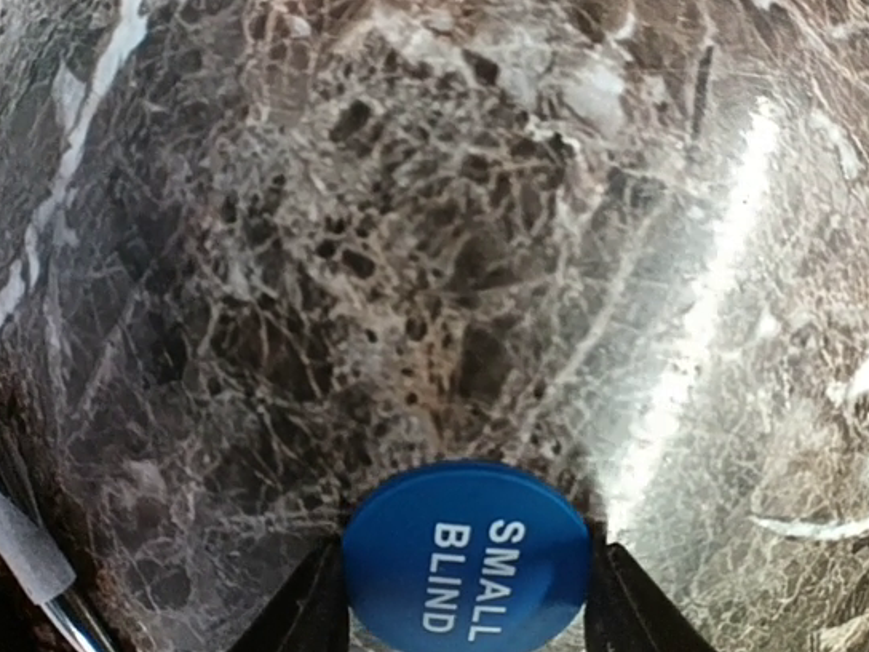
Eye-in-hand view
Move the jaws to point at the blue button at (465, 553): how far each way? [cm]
left by 0.0 cm / up by 0.6 cm
